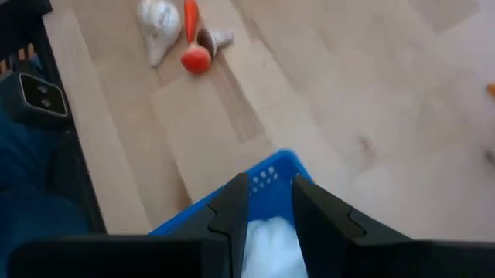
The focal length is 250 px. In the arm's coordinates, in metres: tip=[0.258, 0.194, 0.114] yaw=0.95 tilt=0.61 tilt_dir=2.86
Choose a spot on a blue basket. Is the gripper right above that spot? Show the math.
Blue basket: pixel (267, 174)
Where the gripper would land: (291, 188)
Gap right in the image ≈ -0.016 m
Gap up in the image ≈ 0.010 m
Image right, in the arm's axes = (cos(yaw), sin(yaw)) = (cos(0.95), sin(0.95)) = (0.582, 0.813)
Image up, in the arm's axes = (-sin(yaw), cos(yaw)) = (-0.813, 0.582)
Move = gap right × image right + gap up × image up = -0.016 × (0.582, 0.813) + 0.010 × (-0.813, 0.582) = (-0.017, -0.007) m
Goal = tip + move = (0.258, 0.194) + (-0.017, -0.007) = (0.241, 0.187) m
Distance to move = √((-0.017)² + (-0.007)²) = 0.018 m
Lined up (within 0.02 m)? 0.018 < 0.02, so yes
